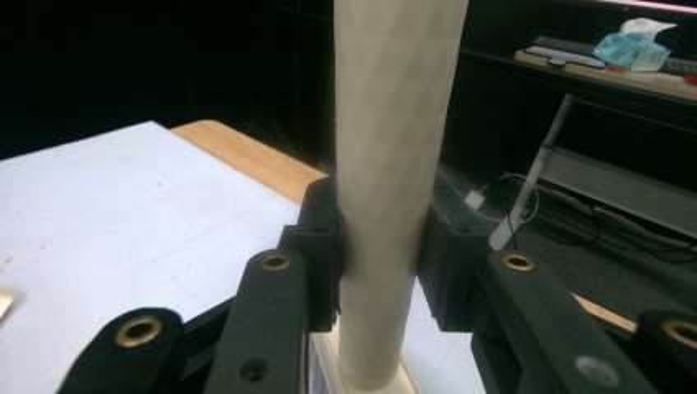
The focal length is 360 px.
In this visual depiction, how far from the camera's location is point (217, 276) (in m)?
0.305

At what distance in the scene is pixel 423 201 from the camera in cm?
8.2

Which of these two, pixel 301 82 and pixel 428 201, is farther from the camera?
pixel 301 82

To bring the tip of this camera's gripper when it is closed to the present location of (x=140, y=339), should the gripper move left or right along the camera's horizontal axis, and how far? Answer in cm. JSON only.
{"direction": "left", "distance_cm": 4.2}

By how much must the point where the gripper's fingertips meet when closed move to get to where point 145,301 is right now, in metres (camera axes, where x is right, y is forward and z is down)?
(-0.167, 0.165, 0.075)

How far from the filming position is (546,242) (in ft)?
4.977

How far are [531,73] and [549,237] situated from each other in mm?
961

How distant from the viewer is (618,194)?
1.320m

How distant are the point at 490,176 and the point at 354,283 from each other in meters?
1.715

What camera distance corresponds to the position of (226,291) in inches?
11.52

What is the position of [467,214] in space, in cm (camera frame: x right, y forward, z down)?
(2.8, 8.2, 0.4)

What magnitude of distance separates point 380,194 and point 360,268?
23 millimetres

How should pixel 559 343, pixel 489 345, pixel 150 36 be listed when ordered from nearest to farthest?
pixel 559 343 < pixel 489 345 < pixel 150 36

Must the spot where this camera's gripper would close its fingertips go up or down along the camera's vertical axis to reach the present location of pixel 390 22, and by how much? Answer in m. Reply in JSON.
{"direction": "up", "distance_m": 0.036}

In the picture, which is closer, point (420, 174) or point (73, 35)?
point (420, 174)

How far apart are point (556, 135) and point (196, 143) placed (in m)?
1.272

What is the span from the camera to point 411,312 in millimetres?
293

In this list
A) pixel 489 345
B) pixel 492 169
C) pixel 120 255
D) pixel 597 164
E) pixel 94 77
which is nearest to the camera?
pixel 489 345

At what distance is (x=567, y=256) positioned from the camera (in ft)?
4.760

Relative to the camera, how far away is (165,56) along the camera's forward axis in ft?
3.838

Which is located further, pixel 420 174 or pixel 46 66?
pixel 46 66

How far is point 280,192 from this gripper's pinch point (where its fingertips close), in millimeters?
347

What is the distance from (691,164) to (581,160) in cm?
30.5

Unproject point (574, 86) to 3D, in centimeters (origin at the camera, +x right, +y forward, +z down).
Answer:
(51.2, 80.2, -25.0)

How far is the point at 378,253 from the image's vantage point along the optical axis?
0.086 metres

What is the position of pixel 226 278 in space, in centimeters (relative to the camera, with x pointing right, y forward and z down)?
(-10.4, 30.4, 7.0)

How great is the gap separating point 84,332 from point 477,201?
1.567 metres
